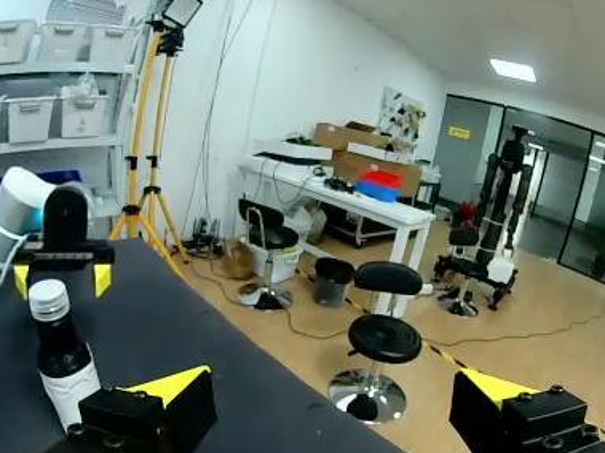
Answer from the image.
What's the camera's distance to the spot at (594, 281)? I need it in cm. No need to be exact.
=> Maybe 359 centimetres.
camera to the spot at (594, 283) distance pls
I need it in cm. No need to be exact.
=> I'd estimate 354 centimetres.
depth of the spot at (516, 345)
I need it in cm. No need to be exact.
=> It's roughly 194 centimetres from the lens.
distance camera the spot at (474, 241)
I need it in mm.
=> 2548 millimetres or so.
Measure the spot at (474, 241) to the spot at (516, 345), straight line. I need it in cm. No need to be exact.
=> They're about 95 centimetres apart.
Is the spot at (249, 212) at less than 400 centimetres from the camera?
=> Yes
